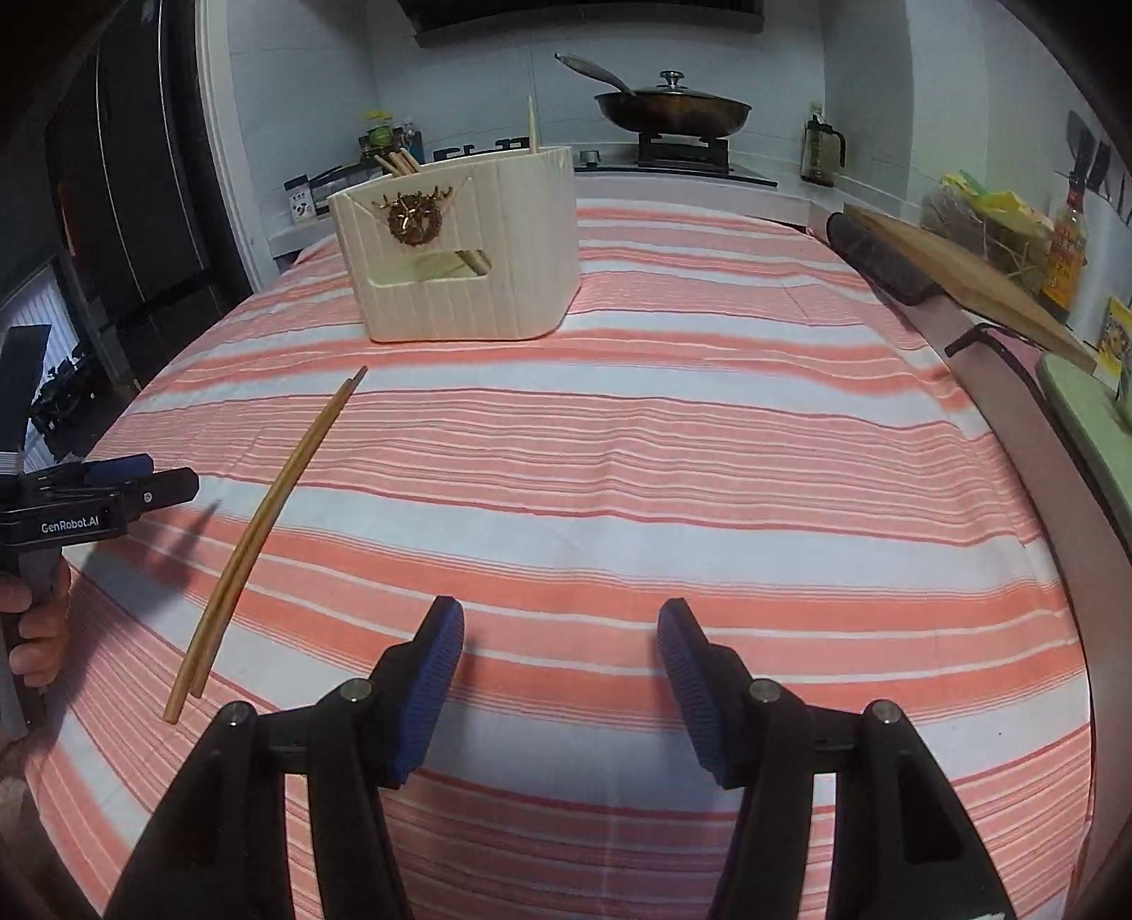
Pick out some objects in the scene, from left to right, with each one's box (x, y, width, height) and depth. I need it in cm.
white basket: [330, 147, 250, 195], 23.7 cm
gas stove: [576, 134, 202, 54], 63.4 cm

